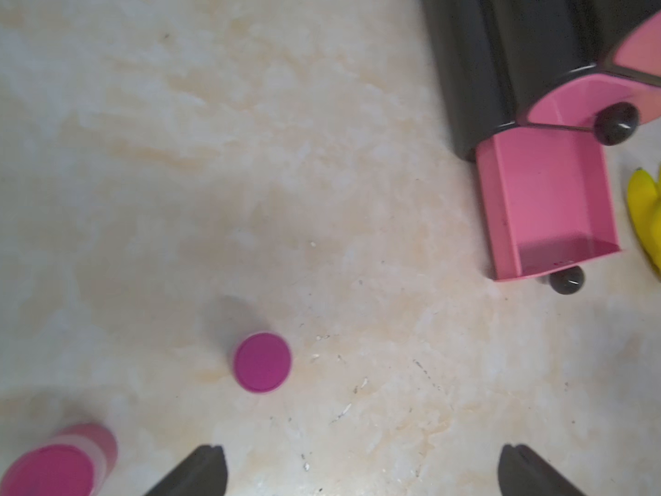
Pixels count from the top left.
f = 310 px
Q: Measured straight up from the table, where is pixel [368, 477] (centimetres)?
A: 0.0cm.
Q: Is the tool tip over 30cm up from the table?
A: No.
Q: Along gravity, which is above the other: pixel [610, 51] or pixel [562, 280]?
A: Pixel [610, 51].
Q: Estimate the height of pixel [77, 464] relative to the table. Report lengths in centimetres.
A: 3.0cm.
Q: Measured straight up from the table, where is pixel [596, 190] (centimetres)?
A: 2.8cm.
